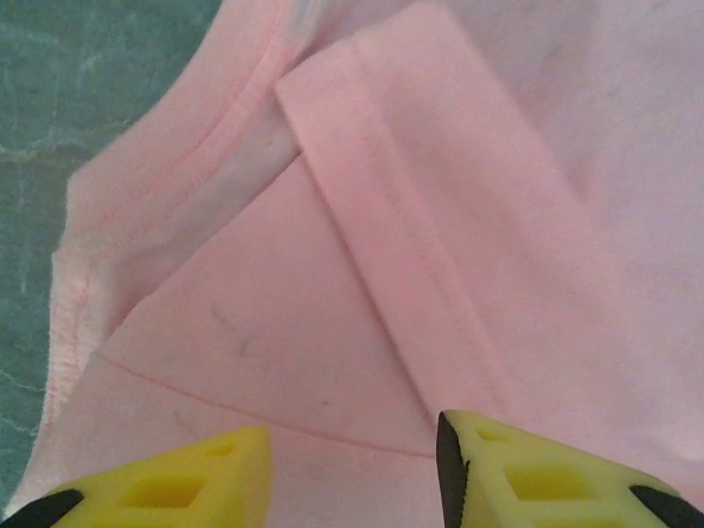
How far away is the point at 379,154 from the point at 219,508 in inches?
4.00

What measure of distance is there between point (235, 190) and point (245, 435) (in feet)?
0.24

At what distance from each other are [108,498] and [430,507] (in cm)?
10.3

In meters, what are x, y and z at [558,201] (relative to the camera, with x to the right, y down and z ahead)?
(0.063, -0.019, 0.142)

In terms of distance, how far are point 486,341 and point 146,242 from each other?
0.338 ft

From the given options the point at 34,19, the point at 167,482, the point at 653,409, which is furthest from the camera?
the point at 653,409

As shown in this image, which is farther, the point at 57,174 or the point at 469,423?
the point at 57,174

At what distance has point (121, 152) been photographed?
129 mm

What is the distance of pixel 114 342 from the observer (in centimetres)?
12.8

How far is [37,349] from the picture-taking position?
127 mm

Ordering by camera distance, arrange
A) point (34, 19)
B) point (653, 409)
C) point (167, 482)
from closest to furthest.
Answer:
point (167, 482) → point (34, 19) → point (653, 409)

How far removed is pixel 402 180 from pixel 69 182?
0.307 ft

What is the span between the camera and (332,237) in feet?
0.44

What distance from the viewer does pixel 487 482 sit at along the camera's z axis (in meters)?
0.07

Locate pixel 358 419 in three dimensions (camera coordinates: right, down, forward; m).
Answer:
(0.002, 0.046, 0.136)

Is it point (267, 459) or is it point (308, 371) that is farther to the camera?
point (308, 371)

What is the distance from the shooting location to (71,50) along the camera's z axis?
0.13m

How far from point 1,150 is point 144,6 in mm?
56

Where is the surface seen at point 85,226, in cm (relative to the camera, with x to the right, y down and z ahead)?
(-7.4, -1.0, 12.8)

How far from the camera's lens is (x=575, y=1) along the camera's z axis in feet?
0.46

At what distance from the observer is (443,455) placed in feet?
0.29

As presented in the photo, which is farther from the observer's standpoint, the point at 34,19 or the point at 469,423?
the point at 34,19

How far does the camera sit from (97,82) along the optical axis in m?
0.13
